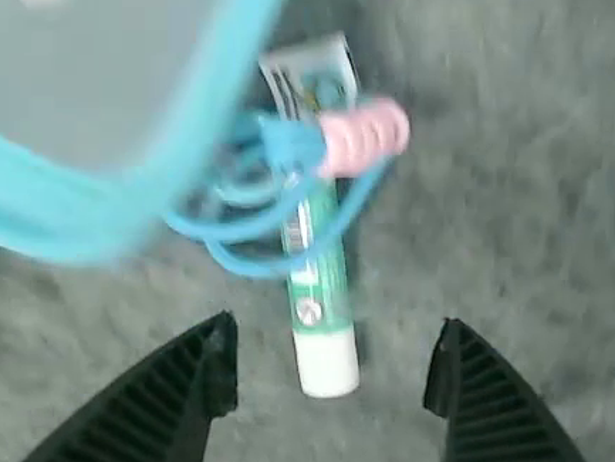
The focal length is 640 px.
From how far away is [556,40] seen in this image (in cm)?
21.4

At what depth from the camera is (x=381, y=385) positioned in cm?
22.5

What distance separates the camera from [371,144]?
188mm

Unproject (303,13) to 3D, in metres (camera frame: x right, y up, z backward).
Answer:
(-0.001, 0.070, -0.206)

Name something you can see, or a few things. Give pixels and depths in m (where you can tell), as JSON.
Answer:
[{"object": "pink bead", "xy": [360, 135], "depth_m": 0.185}, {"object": "blue cord", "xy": [240, 213]}, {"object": "green-and-white stick", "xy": [317, 279], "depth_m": 0.204}]

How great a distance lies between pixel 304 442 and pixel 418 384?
1.77 inches

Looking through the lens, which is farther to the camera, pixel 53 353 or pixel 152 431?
pixel 53 353

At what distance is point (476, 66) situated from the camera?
213mm

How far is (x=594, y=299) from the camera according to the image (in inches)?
8.92

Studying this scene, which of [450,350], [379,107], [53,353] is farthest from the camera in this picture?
[53,353]

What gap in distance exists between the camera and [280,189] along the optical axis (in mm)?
196

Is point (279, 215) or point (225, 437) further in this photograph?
point (225, 437)

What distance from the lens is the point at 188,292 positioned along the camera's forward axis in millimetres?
215

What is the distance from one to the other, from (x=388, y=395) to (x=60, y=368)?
0.371 feet

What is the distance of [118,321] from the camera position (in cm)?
21.5

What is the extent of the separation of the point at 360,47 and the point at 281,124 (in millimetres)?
43

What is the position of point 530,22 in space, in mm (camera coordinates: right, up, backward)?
(73, 69, -213)

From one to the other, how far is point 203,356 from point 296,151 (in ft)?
0.266
